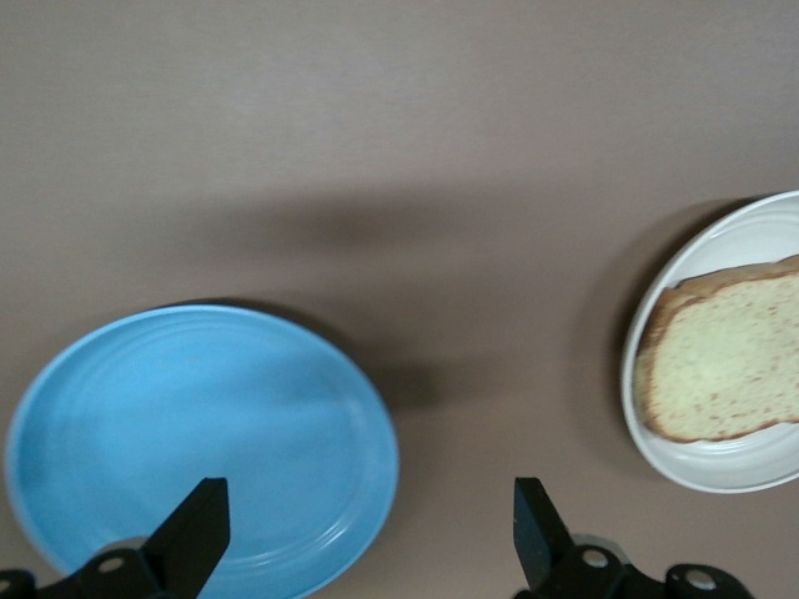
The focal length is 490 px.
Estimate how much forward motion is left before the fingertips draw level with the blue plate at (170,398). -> 10.3 cm ahead.
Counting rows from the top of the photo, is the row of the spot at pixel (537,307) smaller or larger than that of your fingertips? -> The row number is smaller for the spot at pixel (537,307).
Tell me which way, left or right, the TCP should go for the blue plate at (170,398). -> Confirmed: left.
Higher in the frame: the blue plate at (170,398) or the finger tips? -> In the frame, the blue plate at (170,398) appears higher than the finger tips.
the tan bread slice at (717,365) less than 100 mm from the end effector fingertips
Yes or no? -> No.
